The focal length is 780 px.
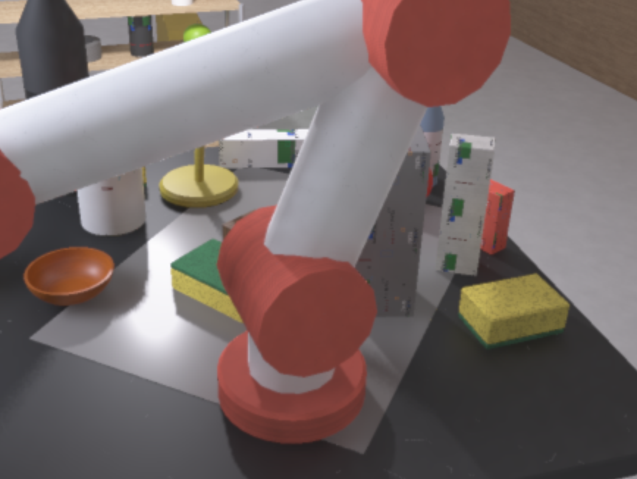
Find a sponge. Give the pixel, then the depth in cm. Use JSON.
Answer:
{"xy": [512, 310], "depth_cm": 83.3}

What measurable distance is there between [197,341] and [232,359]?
0.090 m

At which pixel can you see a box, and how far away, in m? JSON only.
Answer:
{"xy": [261, 149], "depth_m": 1.185}

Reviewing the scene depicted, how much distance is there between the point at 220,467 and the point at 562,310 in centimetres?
40.4

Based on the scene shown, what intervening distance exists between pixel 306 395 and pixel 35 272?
1.241 feet

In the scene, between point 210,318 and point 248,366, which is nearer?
point 248,366

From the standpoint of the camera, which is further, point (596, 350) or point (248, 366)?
point (596, 350)

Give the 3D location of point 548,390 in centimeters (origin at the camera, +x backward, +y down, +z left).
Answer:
(-78.6, 15.0, -22.9)

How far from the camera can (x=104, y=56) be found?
2150mm

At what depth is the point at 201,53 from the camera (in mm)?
599

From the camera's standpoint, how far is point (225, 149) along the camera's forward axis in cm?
117.9

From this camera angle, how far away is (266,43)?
589 millimetres

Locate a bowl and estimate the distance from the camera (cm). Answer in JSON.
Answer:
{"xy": [69, 275], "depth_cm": 92.1}

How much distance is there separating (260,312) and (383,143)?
0.558 feet

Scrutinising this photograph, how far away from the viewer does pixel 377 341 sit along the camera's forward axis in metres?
0.843

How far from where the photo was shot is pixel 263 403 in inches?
27.77

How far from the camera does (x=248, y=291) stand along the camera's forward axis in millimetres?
662

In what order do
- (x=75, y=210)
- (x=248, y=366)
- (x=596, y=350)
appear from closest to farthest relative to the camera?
(x=248, y=366), (x=596, y=350), (x=75, y=210)

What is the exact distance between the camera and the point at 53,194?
2.100 feet

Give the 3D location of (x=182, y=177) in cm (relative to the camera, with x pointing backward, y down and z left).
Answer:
(-112.6, -9.1, 19.8)
